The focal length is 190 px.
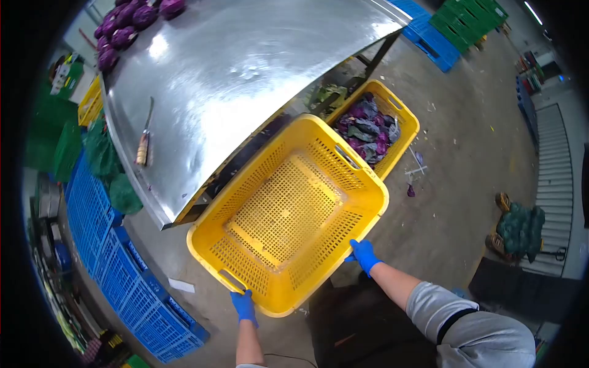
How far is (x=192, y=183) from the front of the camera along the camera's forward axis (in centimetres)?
37.5

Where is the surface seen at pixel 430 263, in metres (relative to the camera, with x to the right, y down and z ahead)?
(1.185, 0.767, 1.484)

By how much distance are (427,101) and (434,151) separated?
0.565m

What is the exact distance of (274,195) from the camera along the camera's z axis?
844mm

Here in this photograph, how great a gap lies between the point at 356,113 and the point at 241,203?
3.083 feet

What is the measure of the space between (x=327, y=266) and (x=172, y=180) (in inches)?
21.07

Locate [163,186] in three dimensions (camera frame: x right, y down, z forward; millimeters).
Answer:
(-359, 2, 359)

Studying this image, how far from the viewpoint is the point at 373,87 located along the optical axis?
1085mm

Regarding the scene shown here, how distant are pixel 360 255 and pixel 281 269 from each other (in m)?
0.468

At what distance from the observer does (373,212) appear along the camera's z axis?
64.4 centimetres

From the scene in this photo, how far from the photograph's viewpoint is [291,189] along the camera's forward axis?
0.863 meters

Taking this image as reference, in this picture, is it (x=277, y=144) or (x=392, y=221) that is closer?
(x=277, y=144)

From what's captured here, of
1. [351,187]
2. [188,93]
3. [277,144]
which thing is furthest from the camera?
[351,187]

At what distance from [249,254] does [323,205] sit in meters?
0.421

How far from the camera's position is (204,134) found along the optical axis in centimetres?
38.2

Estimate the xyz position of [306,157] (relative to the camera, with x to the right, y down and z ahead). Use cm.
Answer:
(-2.0, -13.5, 89.1)

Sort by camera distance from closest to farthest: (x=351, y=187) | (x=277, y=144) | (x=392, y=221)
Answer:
(x=277, y=144), (x=351, y=187), (x=392, y=221)

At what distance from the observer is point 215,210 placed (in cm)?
54.2

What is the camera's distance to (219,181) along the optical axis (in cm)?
76.4

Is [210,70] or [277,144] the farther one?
[277,144]

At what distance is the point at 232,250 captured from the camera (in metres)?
0.715

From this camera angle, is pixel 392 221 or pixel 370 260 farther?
pixel 392 221

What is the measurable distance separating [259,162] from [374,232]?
3.621ft
